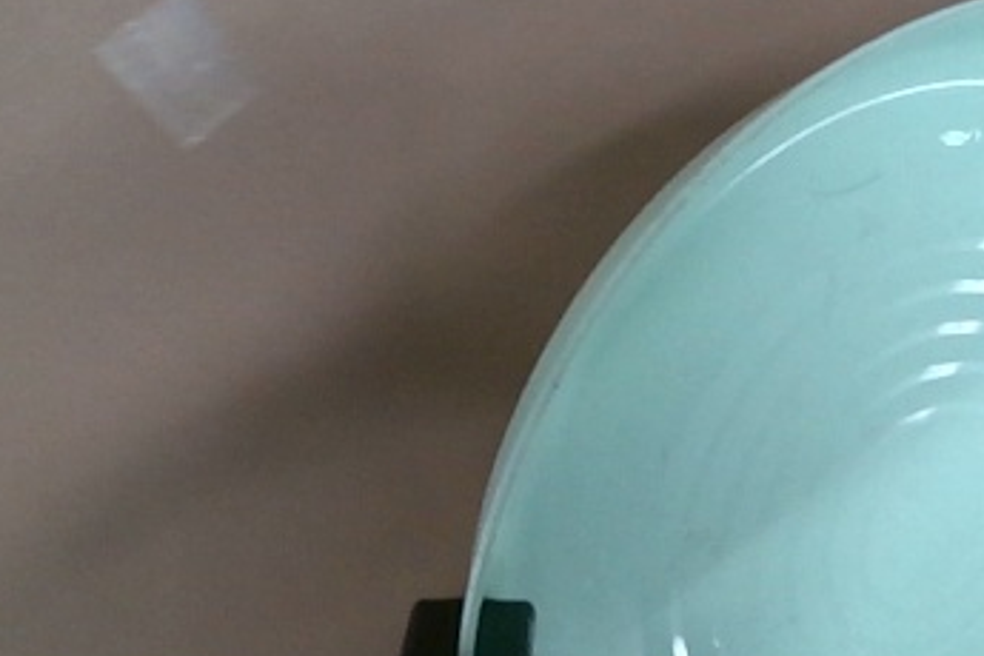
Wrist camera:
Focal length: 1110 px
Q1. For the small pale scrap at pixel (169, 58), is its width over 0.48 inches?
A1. Yes

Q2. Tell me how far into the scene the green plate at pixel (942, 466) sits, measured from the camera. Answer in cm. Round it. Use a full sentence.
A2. Measured from the camera, the green plate at pixel (942, 466) is 19 centimetres away.

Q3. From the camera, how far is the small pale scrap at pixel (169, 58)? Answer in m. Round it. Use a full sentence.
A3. The camera sees the small pale scrap at pixel (169, 58) at a depth of 0.25 metres.

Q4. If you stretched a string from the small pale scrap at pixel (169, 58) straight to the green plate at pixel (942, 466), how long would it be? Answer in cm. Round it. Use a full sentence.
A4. The distance separating the small pale scrap at pixel (169, 58) and the green plate at pixel (942, 466) is roughly 18 centimetres.

